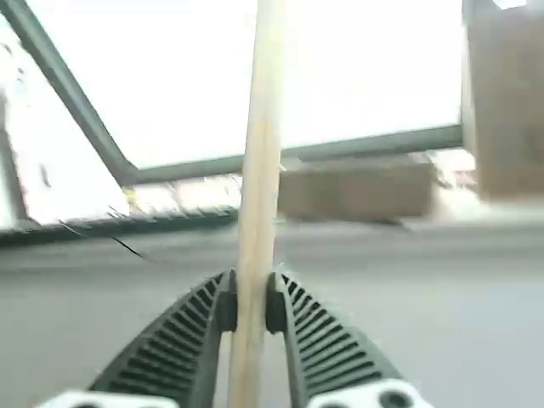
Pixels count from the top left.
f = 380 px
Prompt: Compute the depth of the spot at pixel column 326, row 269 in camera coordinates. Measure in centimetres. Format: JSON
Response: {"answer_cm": 40.3}

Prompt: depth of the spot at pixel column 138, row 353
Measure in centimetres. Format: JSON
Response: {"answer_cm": 8.6}

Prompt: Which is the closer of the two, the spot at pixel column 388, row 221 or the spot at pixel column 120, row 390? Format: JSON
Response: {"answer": "spot at pixel column 120, row 390"}

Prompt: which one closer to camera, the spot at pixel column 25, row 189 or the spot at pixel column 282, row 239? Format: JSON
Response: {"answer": "spot at pixel column 282, row 239"}

